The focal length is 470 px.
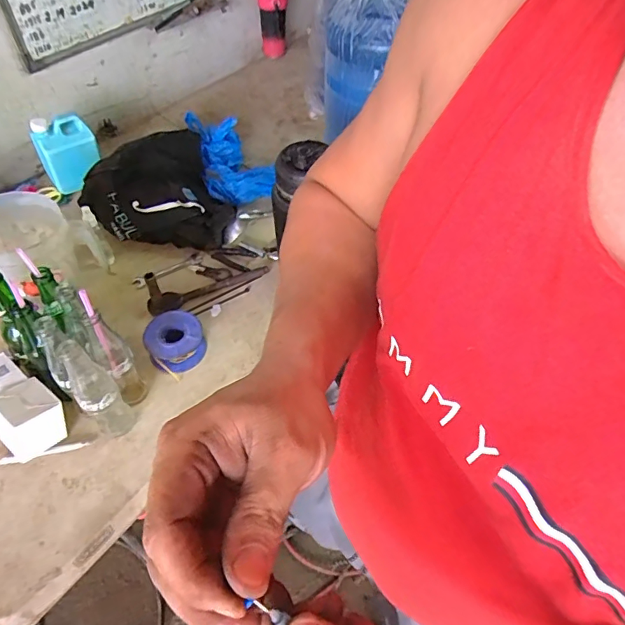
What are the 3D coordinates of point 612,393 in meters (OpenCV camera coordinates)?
(0.126, 0.034, 0.196)

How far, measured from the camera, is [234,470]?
0.218 meters

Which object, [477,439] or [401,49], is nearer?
[477,439]

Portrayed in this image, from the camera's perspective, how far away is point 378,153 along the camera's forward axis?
0.337m

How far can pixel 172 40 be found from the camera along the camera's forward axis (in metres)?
1.254

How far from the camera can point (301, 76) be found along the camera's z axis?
1498mm

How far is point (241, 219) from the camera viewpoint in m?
1.025

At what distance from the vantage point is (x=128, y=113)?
126.2cm

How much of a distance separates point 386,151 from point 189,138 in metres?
0.896

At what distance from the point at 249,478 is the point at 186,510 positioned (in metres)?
0.031

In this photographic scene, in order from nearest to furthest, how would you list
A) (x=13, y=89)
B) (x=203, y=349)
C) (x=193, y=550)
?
(x=193, y=550) < (x=203, y=349) < (x=13, y=89)

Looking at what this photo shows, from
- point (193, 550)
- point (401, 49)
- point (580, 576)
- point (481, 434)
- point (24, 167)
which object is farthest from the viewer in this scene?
point (24, 167)

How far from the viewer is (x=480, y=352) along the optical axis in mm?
246

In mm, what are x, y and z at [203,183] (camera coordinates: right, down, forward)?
(-251, -296, 1077)

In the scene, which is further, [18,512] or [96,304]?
[96,304]

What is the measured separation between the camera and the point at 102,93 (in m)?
1.176

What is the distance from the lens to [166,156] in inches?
41.16

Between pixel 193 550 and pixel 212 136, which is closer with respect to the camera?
pixel 193 550

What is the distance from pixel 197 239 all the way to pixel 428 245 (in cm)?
82.1

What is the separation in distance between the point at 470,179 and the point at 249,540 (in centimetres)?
19.6

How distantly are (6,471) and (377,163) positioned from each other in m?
0.719

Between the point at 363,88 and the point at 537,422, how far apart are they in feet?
2.816

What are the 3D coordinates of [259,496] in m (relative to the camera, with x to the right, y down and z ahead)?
(-0.023, 0.080, 0.205)
